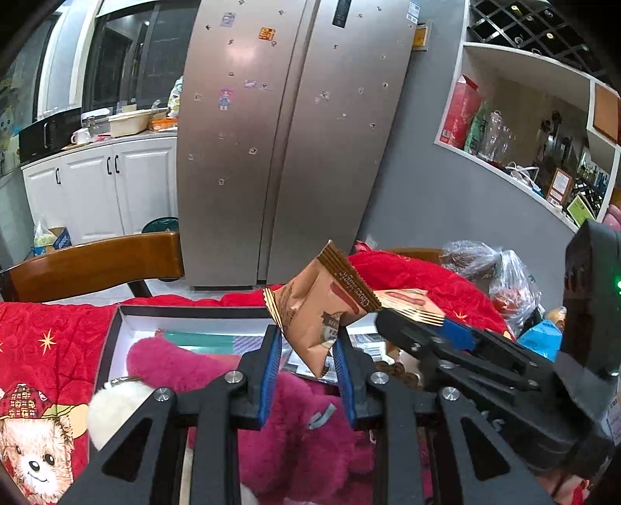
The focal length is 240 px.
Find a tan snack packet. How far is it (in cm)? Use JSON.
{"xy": [328, 295], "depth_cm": 9.9}
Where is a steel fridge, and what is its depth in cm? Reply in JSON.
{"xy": [292, 88], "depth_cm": 71.4}
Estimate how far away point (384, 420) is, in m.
0.057
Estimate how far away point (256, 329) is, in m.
0.226
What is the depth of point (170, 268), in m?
0.324
